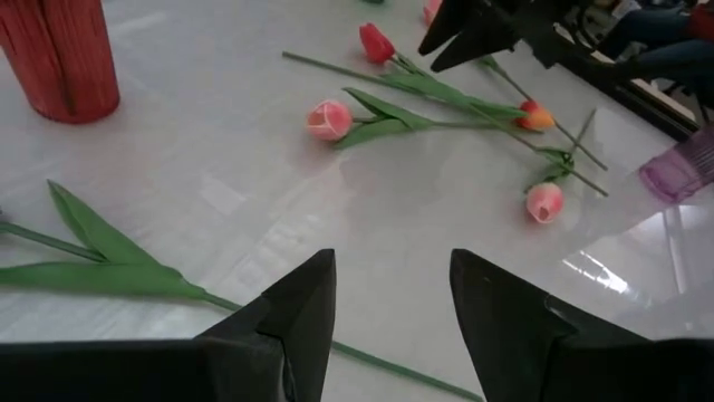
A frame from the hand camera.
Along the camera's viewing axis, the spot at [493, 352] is 7.9 cm out.
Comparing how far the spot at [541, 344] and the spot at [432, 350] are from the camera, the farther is the spot at [432, 350].
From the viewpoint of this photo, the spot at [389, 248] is 27.6 cm away.
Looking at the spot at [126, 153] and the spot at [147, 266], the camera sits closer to the spot at [147, 266].
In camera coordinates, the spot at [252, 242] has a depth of 24.1 cm.
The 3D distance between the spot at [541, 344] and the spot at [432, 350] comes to 19.4 cm.
